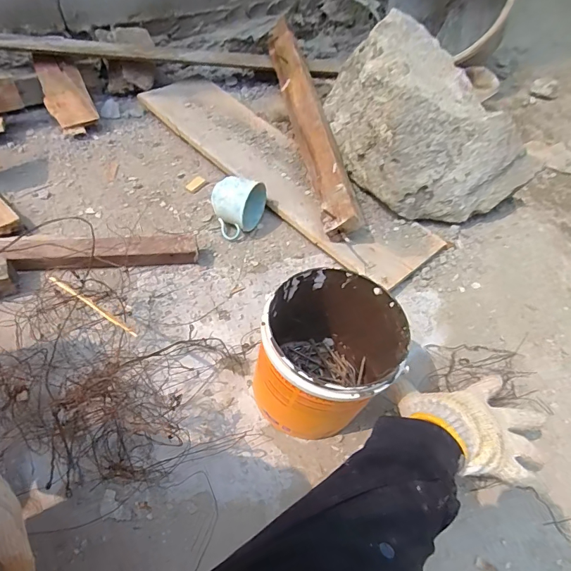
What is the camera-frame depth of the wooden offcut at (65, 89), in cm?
83.4
